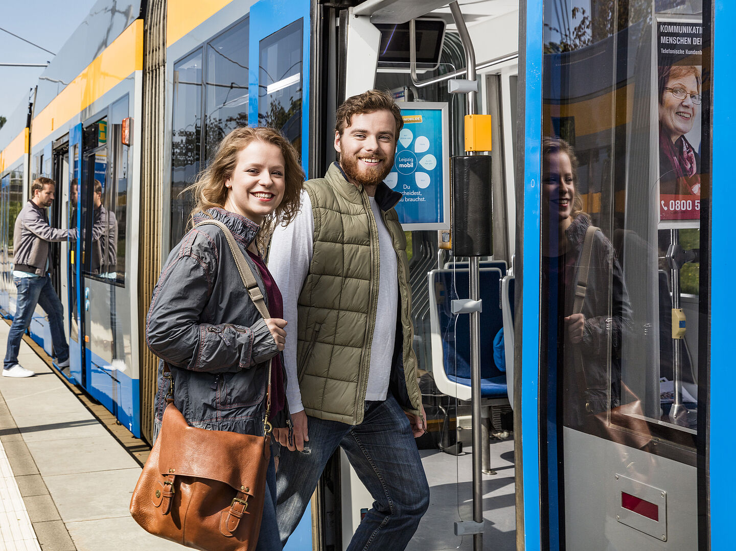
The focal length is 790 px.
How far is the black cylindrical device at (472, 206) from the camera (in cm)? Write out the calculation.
Endpoints: (471, 155), (472, 256)
Real size ≈ 33.6 cm
Size in the image = sqrt((472 - 471)^2 + (256 - 155)^2) = 101 px
Distance from the camera = focal length * real size / size in the image = 790 * 33.6 / 101 = 262.8 cm
